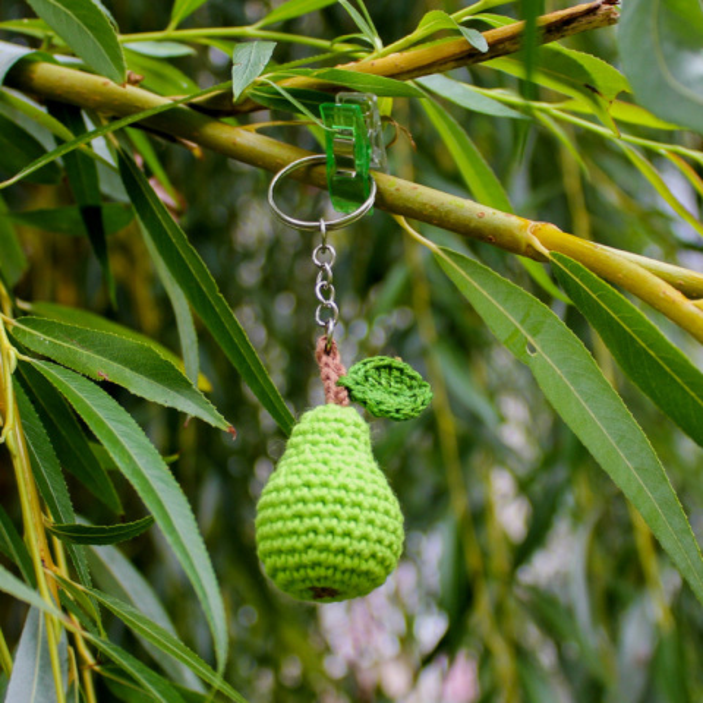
**How much is the width of the keychain at pixel x=334, y=456?**
Somewhere near 0.029 m.

**How much does the silver chain at pixel x=325, y=284 measure along its longest side?**
close to 0.031 m

**Determine the length of the keychain at pixel x=334, y=456.**
Around 0.101 m, longest side.

**Check which of the silver chain at pixel x=325, y=284 and the willow leaf at pixel x=147, y=488 is farther from the camera.**
I'd go with the silver chain.

**real length of the brown stem wrap at pixel x=331, y=371?**
0.017 m end to end.

